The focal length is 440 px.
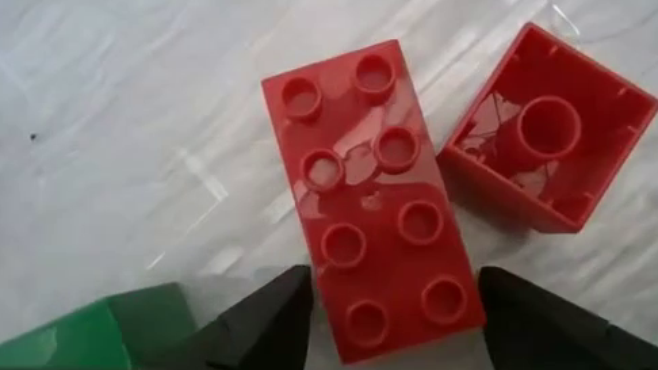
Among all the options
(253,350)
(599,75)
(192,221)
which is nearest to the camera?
(253,350)

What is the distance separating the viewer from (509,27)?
4.44 inches

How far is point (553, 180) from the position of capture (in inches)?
3.96

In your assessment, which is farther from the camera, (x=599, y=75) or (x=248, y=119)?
(x=248, y=119)

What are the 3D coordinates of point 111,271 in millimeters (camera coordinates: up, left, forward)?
(-23, 57, 116)

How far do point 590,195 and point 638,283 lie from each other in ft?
0.117

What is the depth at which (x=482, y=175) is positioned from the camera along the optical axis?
9.3 cm

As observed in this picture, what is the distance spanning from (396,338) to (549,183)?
0.051m

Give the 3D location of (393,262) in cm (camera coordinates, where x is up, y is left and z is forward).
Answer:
(-1.6, -1.3, 8.9)

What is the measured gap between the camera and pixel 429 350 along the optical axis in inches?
4.20

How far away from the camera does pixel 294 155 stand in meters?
0.093

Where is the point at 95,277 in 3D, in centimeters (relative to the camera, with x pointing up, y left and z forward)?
(-2.4, 6.2, 11.6)

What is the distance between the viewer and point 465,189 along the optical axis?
0.109 meters

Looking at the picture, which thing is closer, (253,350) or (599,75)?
(253,350)

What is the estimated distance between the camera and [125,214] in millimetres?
117

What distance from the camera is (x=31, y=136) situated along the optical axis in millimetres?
122

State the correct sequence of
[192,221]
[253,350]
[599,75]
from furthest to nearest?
[192,221]
[599,75]
[253,350]

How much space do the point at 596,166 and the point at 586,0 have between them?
4.8 centimetres

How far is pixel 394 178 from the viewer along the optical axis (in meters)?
0.091

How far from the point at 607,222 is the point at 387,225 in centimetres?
5.8

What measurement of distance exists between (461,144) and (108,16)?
100mm

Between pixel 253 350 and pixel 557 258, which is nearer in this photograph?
pixel 253 350

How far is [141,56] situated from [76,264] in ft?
0.191
